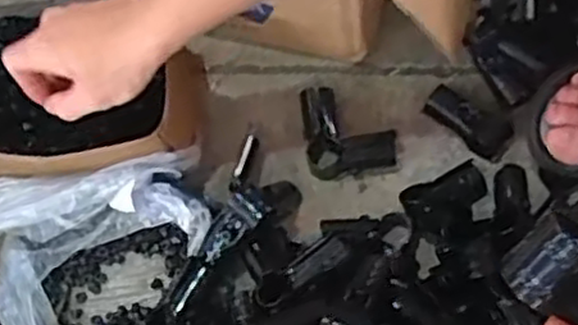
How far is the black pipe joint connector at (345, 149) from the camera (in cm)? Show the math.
Opposite edges: (303, 136), (397, 136)
Real span ≈ 8.8 cm
Apparent span = 397 − 303 = 94 px
Focal length ≈ 790 px
Distance from the camera = focal length × real span / apparent span = 790 × 8.8 / 94 = 74.0 cm
